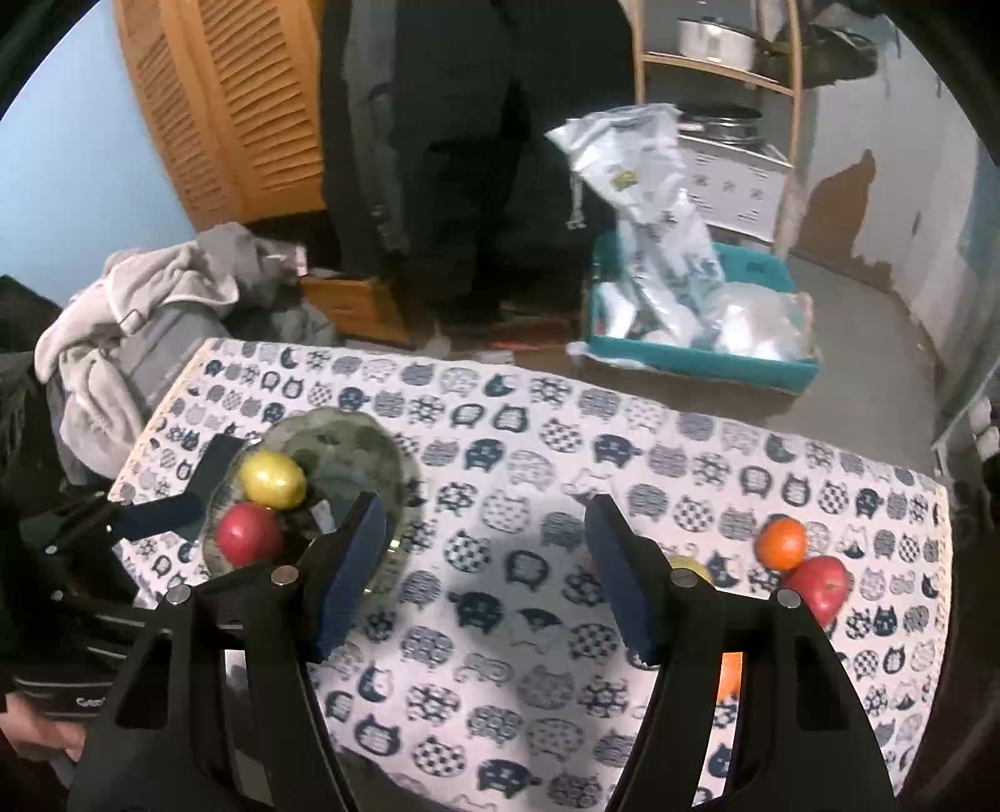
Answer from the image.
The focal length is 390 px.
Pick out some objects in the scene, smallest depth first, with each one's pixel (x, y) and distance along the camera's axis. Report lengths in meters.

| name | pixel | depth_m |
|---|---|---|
| orange fruit | [781, 545] | 0.241 |
| red apple | [249, 533] | 0.299 |
| yellow lemon | [269, 478] | 0.345 |
| white plastic bag | [630, 157] | 0.412 |
| green glass plate | [342, 455] | 0.414 |
| white plastic bag | [739, 318] | 0.444 |
| metal pot | [731, 124] | 0.474 |
| white patterned box | [733, 188] | 0.490 |
| teal plastic bin | [739, 263] | 0.548 |

